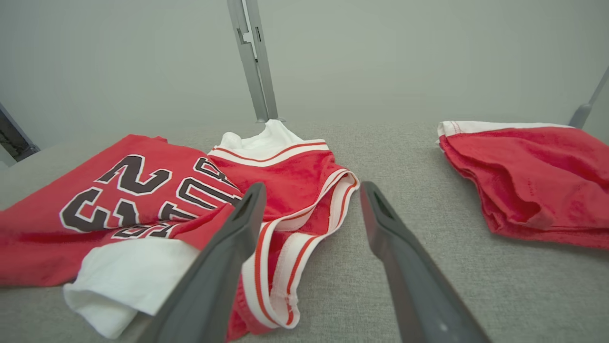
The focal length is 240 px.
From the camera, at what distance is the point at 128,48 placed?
2.237ft

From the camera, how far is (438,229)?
20.7 centimetres

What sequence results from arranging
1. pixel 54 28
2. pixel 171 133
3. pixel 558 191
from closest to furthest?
1. pixel 558 191
2. pixel 171 133
3. pixel 54 28

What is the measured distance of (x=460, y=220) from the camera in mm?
212

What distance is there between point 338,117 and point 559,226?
628 millimetres

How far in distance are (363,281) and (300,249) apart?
6.0cm

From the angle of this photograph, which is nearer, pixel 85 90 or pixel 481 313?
pixel 481 313

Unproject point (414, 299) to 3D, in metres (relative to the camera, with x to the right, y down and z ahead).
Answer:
(0.030, 0.034, 0.063)

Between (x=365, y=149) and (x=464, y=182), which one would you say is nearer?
(x=464, y=182)

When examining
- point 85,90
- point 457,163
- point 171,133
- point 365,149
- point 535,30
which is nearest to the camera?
point 457,163

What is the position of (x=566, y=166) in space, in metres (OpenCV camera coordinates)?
(0.255, -0.005, 0.214)

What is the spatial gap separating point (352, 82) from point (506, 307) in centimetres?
64.3

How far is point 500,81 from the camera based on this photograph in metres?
0.652

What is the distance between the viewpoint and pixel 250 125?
1.471 feet

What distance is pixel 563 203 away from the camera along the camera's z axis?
0.174 meters

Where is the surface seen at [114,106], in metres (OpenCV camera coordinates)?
(-0.657, -0.225, 0.803)

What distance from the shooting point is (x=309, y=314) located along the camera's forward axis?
165 millimetres

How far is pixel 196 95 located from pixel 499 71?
2.953 feet

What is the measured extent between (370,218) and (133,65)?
89.7 centimetres

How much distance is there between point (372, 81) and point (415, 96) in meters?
0.142

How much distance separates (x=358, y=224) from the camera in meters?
0.218

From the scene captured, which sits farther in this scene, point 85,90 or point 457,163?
point 85,90

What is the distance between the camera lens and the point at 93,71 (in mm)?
730
